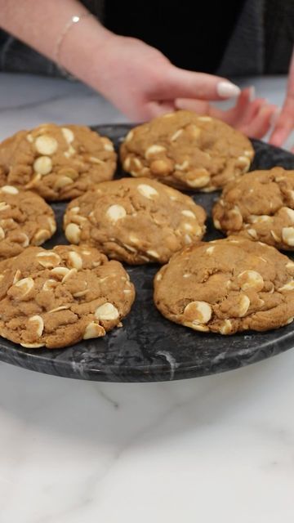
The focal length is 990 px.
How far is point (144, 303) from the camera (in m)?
0.692
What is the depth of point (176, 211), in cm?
74.1
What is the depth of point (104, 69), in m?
0.915
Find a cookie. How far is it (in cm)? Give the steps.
Pixel: (135, 221)
Opposite edges: (64, 217), (203, 222)
Apparent size = sqrt((203 - 64)^2 + (222 - 217)^2) = 139 px
Real size: about 10.3 cm
Distance = focal length * real size / apparent size = 990 * 10.3 / 139 = 73.4 cm
